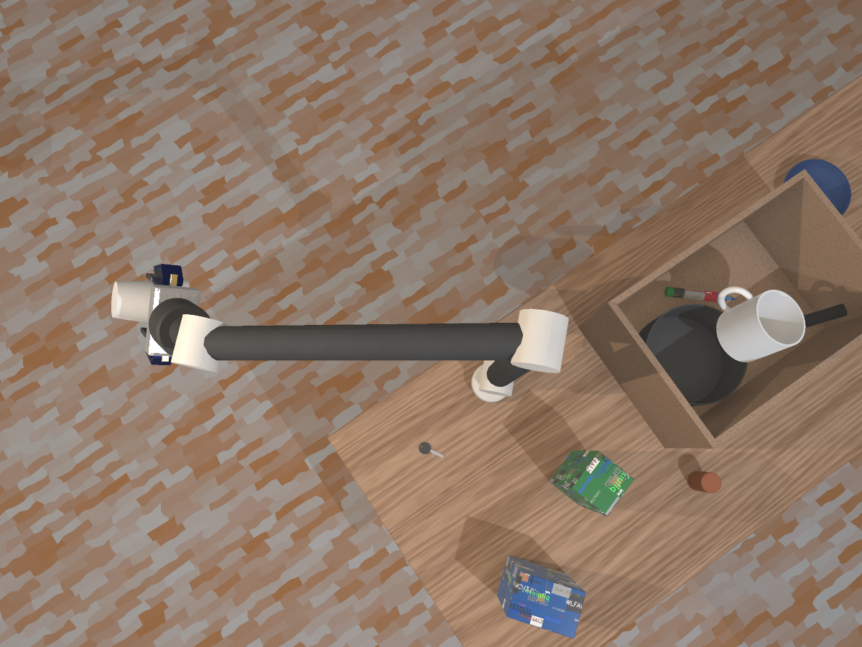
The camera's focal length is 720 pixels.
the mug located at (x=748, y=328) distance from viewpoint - 110 cm.
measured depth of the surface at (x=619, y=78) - 234 cm.
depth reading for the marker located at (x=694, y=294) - 129 cm.
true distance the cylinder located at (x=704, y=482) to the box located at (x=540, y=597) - 35 cm.
